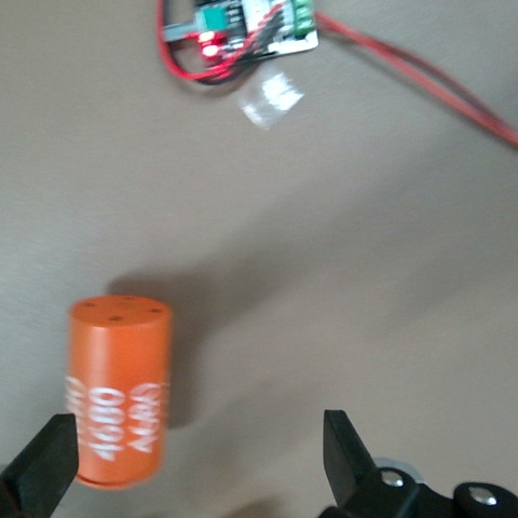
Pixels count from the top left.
end effector approach distance the small circuit board seen at (221, 26) = 3.0 centimetres
gap fingertips the orange cylinder seen at (119, 364) = 4.5 centimetres
tool-frame up/down offset to the small circuit board seen at (221, 26) = 16.3 centimetres up
end effector lateral offset to the small circuit board seen at (221, 26) = 0.7 centimetres right
